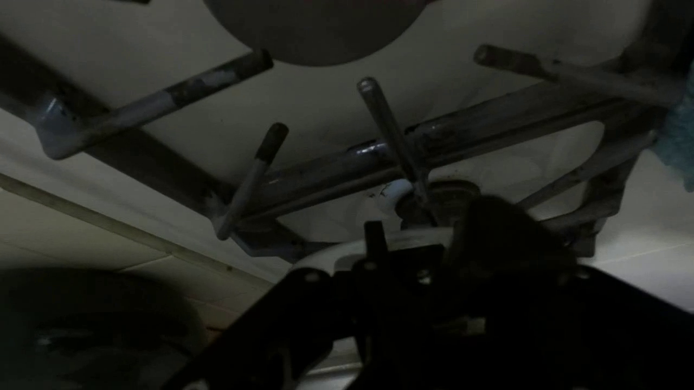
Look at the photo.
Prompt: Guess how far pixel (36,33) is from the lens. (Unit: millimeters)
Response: around 156 millimetres

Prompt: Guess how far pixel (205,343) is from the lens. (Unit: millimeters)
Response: around 357 millimetres

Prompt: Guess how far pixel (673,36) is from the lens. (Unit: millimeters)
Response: around 169 millimetres

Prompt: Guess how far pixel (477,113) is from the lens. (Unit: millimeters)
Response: around 204 millimetres

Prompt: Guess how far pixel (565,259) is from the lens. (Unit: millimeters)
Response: around 117 millimetres

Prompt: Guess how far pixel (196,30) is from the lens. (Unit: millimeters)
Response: around 163 millimetres

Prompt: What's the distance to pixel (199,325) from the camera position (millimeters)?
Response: around 361 millimetres

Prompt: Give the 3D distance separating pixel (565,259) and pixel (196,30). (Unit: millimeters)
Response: around 160 millimetres

